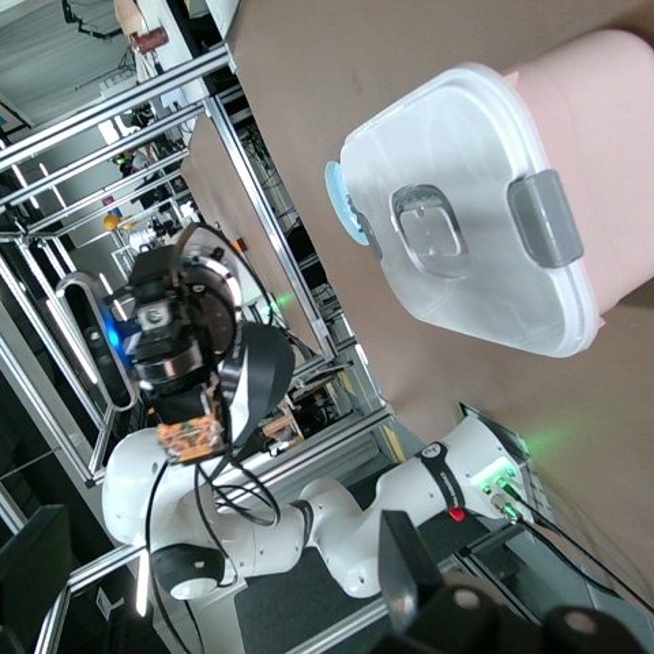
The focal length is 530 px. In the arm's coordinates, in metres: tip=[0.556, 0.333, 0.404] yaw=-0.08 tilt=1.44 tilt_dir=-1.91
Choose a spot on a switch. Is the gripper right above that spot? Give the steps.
Switch: at (190, 436)
Where the gripper would land: right of the image
Gap right in the image ~ -0.043 m
Gap up in the image ~ -0.338 m
Image right, in the arm's axes = (cos(yaw), sin(yaw)) = (cos(-0.08), sin(-0.08)) = (0.997, -0.080)
Image up, in the arm's axes = (-sin(yaw), cos(yaw)) = (0.080, 0.997)
Move = gap right * image right + gap up * image up = -0.043 * (0.997, -0.080) + (-0.338) * (0.080, 0.997) = (-0.070, -0.334) m
New position = tip + move = (0.556, 0.333) + (-0.070, -0.334) = (0.486, -0.001) m
Distance to move = sqrt((-0.070)**2 + (-0.334)**2) = 0.341 m
Lined up (within 0.02 m)? 0.341 >= 0.02, so no
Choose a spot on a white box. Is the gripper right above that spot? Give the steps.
White box: at (478, 218)
Where the gripper would land: right of the image
Gap right in the image ~ -0.078 m
Gap up in the image ~ -0.223 m
Image right, in the arm's axes = (cos(yaw), sin(yaw)) = (cos(-0.08), sin(-0.08)) = (0.997, -0.080)
Image up, in the arm's axes = (-sin(yaw), cos(yaw)) = (0.080, 0.997)
Move = gap right * image right + gap up * image up = -0.078 * (0.997, -0.080) + (-0.223) * (0.080, 0.997) = (-0.096, -0.216) m
New position = tip + move = (0.556, 0.333) + (-0.096, -0.216) = (0.460, 0.117) m
Distance to move = sqrt((-0.096)**2 + (-0.216)**2) = 0.236 m
Lined up (within 0.02 m)? 0.236 >= 0.02, so no
